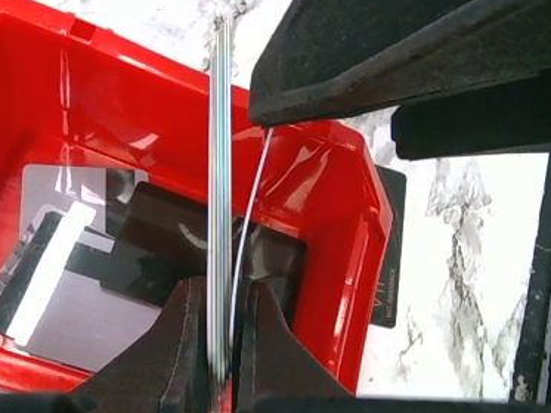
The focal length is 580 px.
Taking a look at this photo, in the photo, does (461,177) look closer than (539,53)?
No

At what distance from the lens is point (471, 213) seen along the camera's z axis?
324 mm

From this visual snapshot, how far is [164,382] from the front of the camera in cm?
8.1

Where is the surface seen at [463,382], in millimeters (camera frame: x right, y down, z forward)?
(93, 87, 286)

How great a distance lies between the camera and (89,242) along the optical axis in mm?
242

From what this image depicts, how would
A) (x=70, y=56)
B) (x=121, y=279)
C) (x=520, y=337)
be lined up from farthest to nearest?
(x=520, y=337) → (x=121, y=279) → (x=70, y=56)

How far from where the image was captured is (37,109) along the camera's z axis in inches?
9.11

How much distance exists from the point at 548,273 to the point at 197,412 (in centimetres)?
29.6

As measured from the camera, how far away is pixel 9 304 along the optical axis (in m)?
0.223

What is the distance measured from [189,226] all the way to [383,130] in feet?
0.417

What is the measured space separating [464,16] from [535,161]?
1.001ft

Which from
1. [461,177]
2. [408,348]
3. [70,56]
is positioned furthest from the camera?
[461,177]

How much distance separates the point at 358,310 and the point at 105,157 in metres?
0.129

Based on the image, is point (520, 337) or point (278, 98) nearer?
point (278, 98)

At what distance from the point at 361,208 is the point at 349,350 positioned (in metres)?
0.057

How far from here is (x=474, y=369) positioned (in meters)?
0.291

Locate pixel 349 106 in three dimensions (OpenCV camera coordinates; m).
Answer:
(0.014, -0.018, 0.109)

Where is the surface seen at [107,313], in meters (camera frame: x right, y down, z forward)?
(-0.069, 0.044, 0.234)

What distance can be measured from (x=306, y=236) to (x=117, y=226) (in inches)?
3.41

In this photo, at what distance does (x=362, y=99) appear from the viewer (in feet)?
0.345

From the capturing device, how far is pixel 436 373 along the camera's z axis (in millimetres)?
283

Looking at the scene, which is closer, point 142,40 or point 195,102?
point 195,102

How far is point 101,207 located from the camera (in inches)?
9.83
